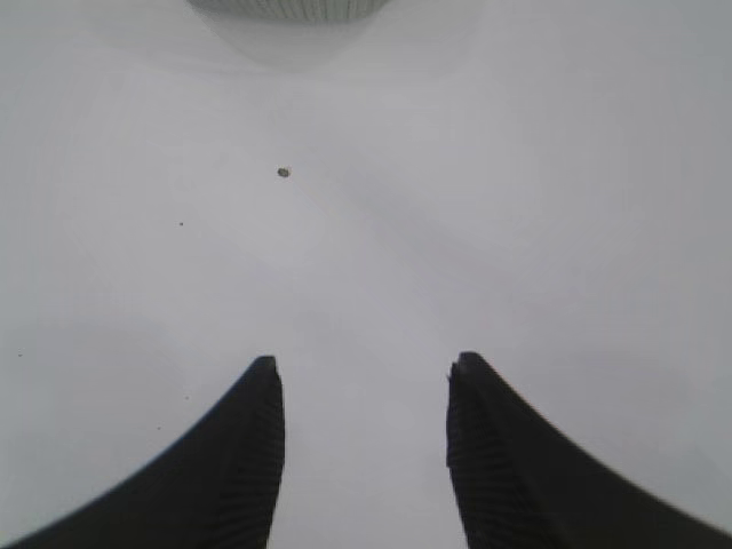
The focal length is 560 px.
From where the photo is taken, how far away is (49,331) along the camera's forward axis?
0.325m

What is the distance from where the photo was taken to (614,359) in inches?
12.91

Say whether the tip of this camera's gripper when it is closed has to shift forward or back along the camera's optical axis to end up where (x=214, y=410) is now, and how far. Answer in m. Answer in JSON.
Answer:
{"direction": "back", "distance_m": 0.028}

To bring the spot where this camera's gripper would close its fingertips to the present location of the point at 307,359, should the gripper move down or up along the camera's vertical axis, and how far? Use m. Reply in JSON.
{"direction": "down", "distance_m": 0.037}

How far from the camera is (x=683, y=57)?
1.056 ft

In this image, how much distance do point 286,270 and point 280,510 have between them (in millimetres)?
141

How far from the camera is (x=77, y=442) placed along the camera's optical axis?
32.8 cm

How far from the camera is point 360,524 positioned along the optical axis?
1.086 feet

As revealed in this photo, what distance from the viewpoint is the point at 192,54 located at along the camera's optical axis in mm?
320

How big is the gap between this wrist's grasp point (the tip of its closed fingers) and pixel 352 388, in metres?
0.213

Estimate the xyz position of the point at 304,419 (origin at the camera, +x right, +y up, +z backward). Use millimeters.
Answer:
(-37, -97, -328)

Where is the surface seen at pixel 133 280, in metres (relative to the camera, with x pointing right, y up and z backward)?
(-0.135, -0.016, -0.324)

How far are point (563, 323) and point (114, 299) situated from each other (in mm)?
259

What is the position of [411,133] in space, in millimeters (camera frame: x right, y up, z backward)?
(24, 69, -322)

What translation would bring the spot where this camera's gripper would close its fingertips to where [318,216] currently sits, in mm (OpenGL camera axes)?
(-28, 46, -203)

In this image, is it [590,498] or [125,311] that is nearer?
[590,498]

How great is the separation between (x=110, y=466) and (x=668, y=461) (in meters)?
0.325

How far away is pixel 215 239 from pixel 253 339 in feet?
0.202

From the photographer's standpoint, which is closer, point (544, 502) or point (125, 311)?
point (544, 502)

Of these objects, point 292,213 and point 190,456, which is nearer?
point 190,456

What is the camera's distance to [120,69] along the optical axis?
1.051 feet

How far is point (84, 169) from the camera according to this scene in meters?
0.322

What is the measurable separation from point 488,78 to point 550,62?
0.118 ft

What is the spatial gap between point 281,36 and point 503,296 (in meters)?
0.196

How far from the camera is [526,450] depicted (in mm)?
81
